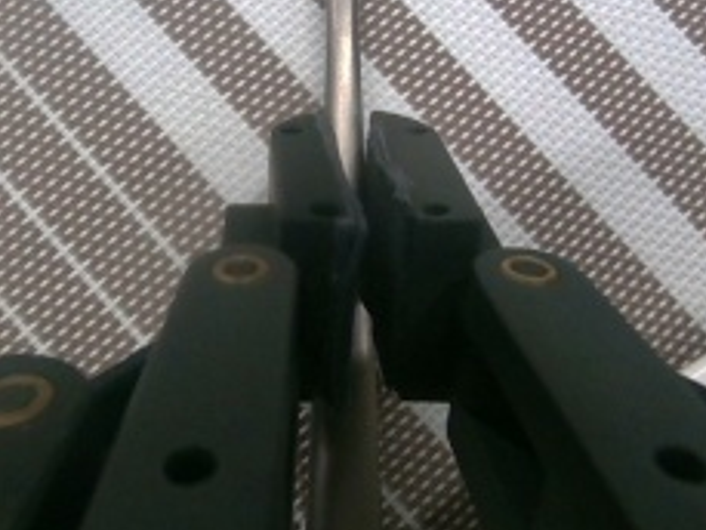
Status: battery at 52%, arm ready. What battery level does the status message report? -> The battery level is reported as 52%.
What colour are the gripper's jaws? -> The gripper's jaws are black.
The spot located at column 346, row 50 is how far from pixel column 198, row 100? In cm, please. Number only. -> 2.5
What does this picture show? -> A robotic gripper's two jaws are positioned around a thin, shiny metal rod or handle, above a striped woven surface.
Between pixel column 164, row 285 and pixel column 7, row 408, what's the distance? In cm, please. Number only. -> 4.7
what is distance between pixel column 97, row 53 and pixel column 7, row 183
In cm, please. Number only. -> 2.6
